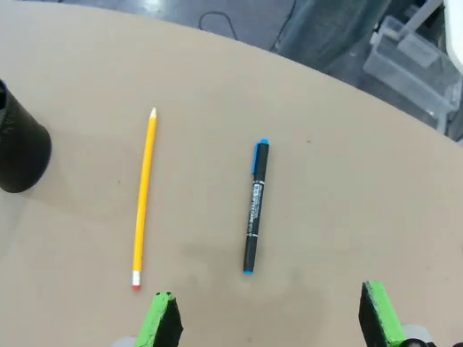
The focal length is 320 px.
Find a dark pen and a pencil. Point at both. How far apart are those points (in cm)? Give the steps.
Dark pen: at (260, 151), depth: about 30.9 cm
Pencil: at (146, 166), depth: about 29.0 cm
Gap across the image: about 11.0 cm
Depth gap = 30.9 - 29.0 = 1.9 cm
Straight-line distance = sqrt(gap across the image^2 + depth gap^2) = sqrt(11.0^2 + 1.9^2) = 11.2 cm
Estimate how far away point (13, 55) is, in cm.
28.2
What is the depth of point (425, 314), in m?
0.32
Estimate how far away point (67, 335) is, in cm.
25.1
